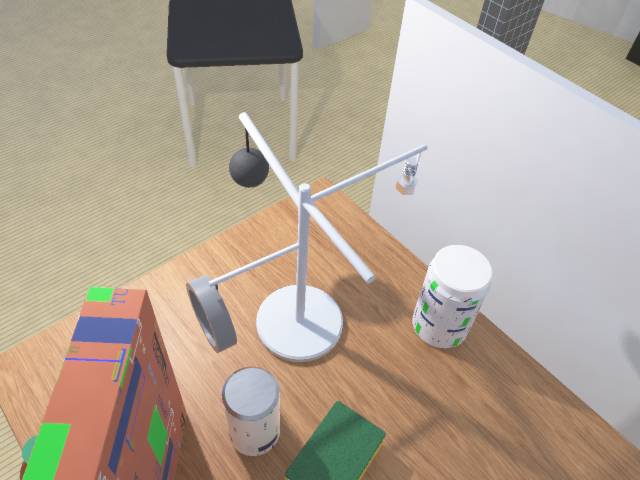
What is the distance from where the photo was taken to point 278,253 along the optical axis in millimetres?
681

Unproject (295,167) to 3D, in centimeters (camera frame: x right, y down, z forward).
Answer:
(-9.4, -27.7, 216.2)

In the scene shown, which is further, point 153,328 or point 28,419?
point 28,419

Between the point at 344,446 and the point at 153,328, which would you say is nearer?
the point at 153,328

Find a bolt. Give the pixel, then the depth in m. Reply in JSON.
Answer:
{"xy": [408, 178], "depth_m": 0.723}

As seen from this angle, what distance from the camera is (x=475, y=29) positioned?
84.4cm

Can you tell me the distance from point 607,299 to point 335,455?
1.624 ft

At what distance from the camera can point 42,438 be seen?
43.7 cm

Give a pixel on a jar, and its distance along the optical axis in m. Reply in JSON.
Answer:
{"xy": [451, 295], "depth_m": 0.732}

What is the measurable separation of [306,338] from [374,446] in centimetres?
18.6

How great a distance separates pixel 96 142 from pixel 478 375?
1.86m

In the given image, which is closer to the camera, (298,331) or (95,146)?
(298,331)

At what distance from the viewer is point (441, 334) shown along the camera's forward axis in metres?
0.80

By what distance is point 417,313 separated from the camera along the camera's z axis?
2.685ft

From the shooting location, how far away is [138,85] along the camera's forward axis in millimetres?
2442

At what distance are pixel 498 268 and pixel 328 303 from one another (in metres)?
0.36

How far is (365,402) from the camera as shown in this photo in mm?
771

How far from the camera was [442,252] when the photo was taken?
0.76 meters

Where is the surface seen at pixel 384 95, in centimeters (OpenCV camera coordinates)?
(28.3, -63.5, 248.4)
